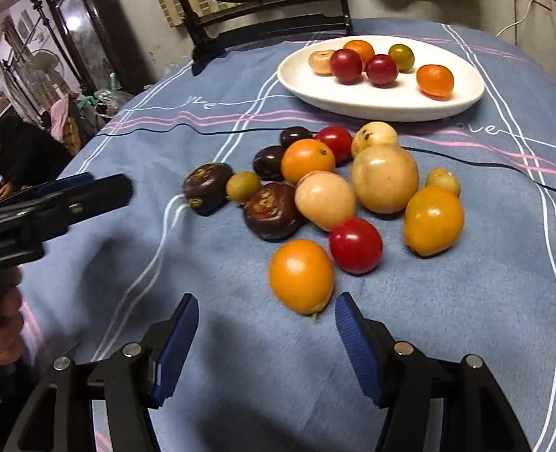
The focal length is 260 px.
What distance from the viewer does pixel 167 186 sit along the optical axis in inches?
9.19

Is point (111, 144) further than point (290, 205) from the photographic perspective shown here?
Yes

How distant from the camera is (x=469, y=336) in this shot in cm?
10.1

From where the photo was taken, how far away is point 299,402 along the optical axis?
0.353ft

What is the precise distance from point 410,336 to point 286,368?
0.067 metres

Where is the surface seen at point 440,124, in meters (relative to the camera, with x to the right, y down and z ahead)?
(0.154, -0.095, 0.196)

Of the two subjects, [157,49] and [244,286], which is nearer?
[244,286]

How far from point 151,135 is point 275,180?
9.11 inches

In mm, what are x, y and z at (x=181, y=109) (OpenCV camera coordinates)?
(-149, -184, 357)

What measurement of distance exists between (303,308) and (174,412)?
9.9 cm

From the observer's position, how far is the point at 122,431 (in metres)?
0.038

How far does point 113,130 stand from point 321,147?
43.2cm

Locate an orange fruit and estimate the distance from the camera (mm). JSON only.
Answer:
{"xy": [301, 274], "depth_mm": 124}

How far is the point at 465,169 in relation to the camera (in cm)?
16.3

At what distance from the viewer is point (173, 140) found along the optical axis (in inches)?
11.15

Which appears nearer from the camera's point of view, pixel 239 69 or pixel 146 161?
pixel 146 161

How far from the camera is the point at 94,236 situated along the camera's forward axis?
231mm

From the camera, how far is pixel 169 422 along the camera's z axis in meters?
0.109
